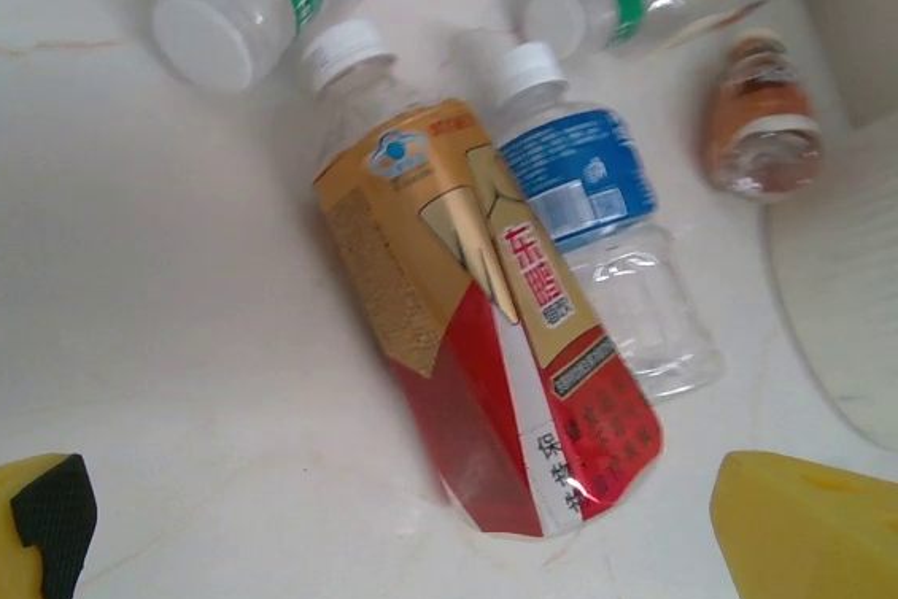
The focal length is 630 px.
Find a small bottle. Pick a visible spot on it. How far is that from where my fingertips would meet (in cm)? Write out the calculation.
Where the fingertips would meet: pixel (400, 484), depth ≈ 9.4 cm
Small bottle: pixel (762, 140), depth ≈ 36.4 cm
Ahead = object depth − fingertip depth = 36.4 − 9.4 = 27.0 cm
Right of the fingertips ≈ 21.7 cm
Down from the fingertips ≈ -10.0 cm
Straight-line distance = √(ahead² + right² + down²) = √(27.0² + 21.7² + (-10.0)²) = 36.1 cm
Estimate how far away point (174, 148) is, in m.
0.217
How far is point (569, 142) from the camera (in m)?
0.248
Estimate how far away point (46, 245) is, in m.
0.185
